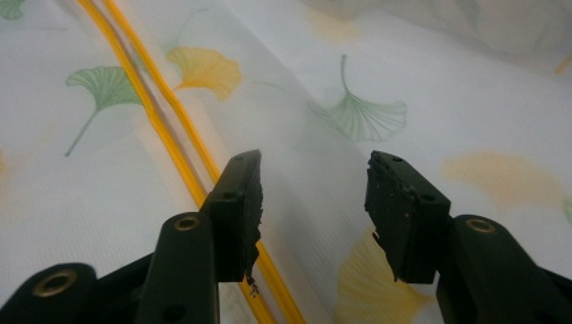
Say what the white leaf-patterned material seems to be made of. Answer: It seems to be made of a thin plastic or fabric sheet.
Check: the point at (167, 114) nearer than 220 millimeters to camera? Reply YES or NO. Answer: YES.
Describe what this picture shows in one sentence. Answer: A black two-fingered gripper is held over a white surface printed with green and yellow ginkgo leaves, with a pair of yellow strips running across it on the left.
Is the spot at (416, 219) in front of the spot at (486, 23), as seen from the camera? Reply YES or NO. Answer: YES.
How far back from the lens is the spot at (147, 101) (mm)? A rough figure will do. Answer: Approximately 165 millimeters.
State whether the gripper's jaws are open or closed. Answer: The gripper's jaws are open, with a gap between them.
